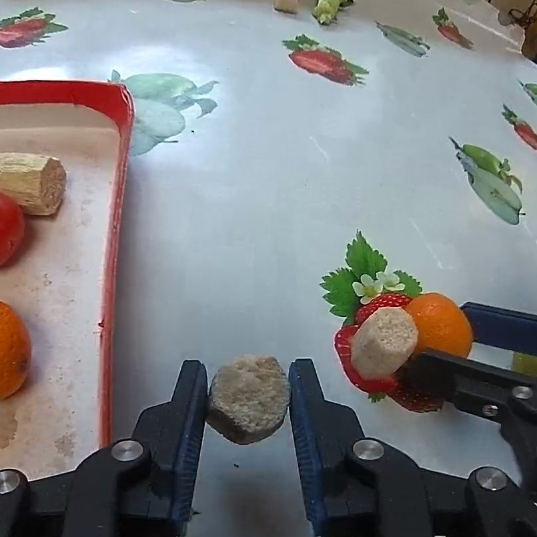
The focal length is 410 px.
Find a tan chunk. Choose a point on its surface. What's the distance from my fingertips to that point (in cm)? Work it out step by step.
Where the fingertips would meet: at (244, 373), depth ≈ 13.1 cm
Tan chunk: at (247, 398), depth ≈ 11.2 cm
Forward = object depth − fingertip depth = 11.2 − 13.1 = -1.9 cm
Right of the fingertips ≈ 0.1 cm
Down from the fingertips ≈ 0.2 cm
Distance = √(forward² + right² + down²) = √((-1.9)² + 0.1² + 0.2²) = 1.9 cm
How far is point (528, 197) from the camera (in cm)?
28.8
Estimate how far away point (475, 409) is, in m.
0.121
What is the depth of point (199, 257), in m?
0.182
